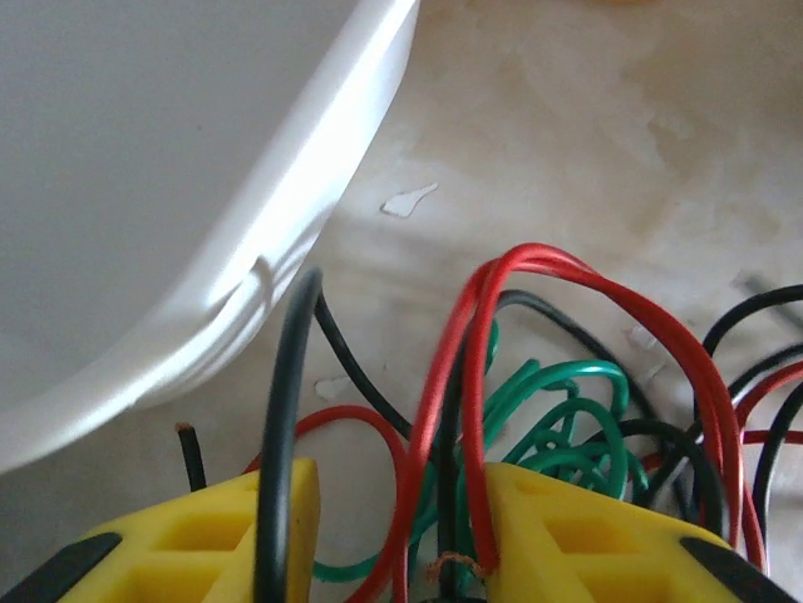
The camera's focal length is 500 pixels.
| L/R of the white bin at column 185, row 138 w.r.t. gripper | left |
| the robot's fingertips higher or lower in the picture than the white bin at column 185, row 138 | lower |
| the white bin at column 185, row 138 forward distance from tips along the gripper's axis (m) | 0.071 |
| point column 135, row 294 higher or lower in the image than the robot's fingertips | higher |
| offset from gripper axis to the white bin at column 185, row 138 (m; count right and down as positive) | [-0.058, -0.054] |
